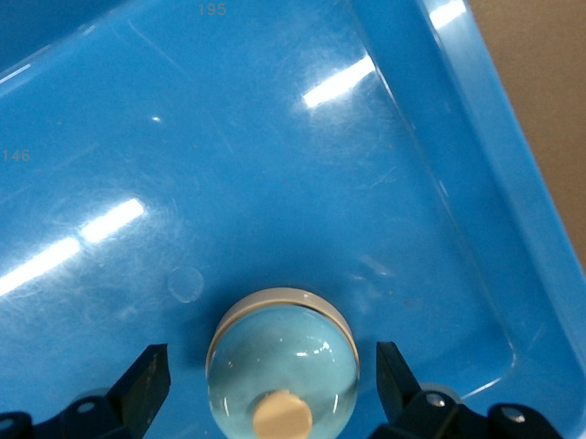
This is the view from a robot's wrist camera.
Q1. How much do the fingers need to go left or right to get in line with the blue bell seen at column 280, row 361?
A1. 0.2 inches to the right

